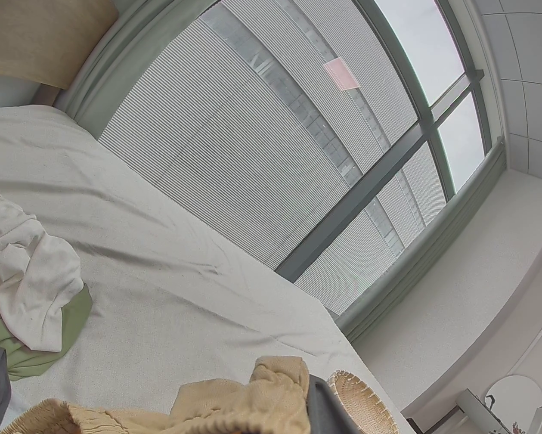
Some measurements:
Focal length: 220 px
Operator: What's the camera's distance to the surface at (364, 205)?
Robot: 1.44 metres
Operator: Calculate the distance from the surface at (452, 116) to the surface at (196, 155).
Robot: 1.99 metres
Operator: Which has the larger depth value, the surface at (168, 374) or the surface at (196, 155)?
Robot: The surface at (196, 155)
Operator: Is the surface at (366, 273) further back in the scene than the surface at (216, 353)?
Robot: Yep
